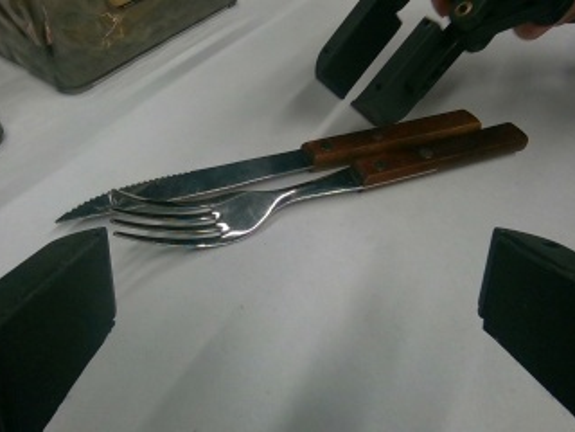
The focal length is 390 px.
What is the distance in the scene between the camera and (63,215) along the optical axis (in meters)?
0.149

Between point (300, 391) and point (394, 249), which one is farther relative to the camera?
point (394, 249)

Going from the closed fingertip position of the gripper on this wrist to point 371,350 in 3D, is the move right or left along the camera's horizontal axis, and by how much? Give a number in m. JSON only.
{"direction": "right", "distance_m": 0.027}

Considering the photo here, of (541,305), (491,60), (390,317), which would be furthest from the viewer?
(491,60)

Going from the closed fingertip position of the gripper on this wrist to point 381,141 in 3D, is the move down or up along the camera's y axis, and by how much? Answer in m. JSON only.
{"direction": "up", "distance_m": 0.043}

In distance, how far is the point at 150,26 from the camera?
0.213 metres

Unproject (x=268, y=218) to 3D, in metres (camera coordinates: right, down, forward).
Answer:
(-0.008, 0.001, 0.165)

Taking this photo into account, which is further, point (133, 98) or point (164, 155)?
point (133, 98)

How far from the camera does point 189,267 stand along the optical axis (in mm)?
145

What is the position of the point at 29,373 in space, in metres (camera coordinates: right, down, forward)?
(-0.043, 0.026, 0.062)

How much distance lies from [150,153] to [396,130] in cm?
11.8

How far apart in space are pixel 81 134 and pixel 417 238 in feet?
0.528

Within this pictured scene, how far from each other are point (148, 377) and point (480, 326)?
0.389ft

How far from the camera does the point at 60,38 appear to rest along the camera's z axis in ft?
0.569

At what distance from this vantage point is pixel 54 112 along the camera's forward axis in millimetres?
186

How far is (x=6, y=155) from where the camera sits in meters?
0.165

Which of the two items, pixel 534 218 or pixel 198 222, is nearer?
pixel 198 222

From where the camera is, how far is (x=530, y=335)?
0.070 m

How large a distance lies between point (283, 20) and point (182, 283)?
209mm

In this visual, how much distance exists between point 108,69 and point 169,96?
0.122ft

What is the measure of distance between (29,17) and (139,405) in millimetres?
171

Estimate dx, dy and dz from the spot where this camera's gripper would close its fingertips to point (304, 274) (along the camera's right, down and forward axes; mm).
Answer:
(5, 15, 37)

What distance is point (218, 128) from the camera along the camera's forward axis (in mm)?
194

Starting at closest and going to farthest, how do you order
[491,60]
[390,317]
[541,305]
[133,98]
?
[541,305], [390,317], [133,98], [491,60]

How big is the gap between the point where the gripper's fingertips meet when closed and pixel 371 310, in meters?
0.051

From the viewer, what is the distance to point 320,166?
179 mm

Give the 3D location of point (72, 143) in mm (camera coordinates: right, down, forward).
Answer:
(-100, -34, 175)
